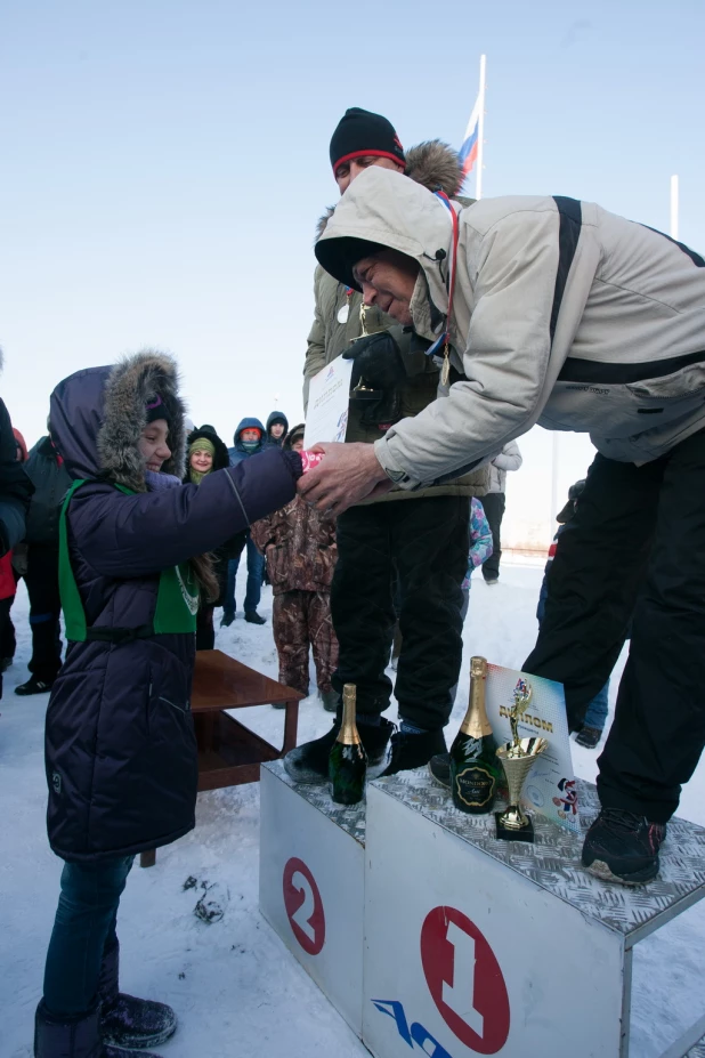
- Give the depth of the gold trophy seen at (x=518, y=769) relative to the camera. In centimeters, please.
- Roughly 148.9 cm.
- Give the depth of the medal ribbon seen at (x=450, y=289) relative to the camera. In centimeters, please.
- Roughly 151.9 cm.
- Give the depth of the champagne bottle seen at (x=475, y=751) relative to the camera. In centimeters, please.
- Roughly 156.7 cm.
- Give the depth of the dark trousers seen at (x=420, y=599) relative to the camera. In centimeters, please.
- Roughly 197.4 cm.
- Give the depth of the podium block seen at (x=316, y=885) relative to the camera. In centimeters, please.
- Roughly 182.2 cm.
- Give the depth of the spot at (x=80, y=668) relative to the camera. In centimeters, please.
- Roughly 151.9 cm.
